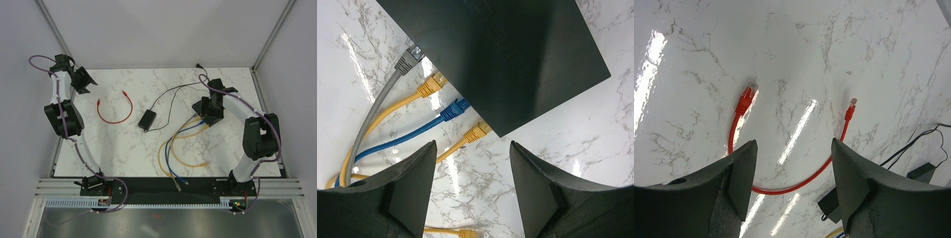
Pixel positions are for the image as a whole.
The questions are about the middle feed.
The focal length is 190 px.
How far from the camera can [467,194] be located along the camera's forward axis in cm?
26.9

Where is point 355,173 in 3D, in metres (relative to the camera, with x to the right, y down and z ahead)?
(-0.164, 0.074, 0.263)

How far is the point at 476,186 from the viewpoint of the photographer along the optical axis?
0.259 meters

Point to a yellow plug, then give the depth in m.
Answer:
(432, 85), 0.166 m

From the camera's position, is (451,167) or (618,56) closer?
(618,56)

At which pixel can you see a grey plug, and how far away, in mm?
[406,62], 158 mm

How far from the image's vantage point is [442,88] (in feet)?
0.610

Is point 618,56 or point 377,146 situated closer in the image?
point 618,56

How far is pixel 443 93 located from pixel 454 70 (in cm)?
4.5

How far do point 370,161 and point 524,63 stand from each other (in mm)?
225

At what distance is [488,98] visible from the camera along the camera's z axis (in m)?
0.158

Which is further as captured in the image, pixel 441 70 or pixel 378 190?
pixel 441 70

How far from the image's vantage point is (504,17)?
0.126 m

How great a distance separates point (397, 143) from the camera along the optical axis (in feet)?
0.681

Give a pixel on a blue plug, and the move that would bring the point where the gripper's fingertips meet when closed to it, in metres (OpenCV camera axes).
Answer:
[455,110], offset (-0.016, -0.029, 0.029)

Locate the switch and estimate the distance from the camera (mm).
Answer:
(515, 50), 136 mm

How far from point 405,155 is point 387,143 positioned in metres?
0.035

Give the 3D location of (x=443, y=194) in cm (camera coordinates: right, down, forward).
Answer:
(-4.5, 10.7, 27.5)

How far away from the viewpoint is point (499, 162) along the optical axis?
232 mm

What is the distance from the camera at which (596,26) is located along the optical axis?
0.146m

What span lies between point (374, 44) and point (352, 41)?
0.062 ft
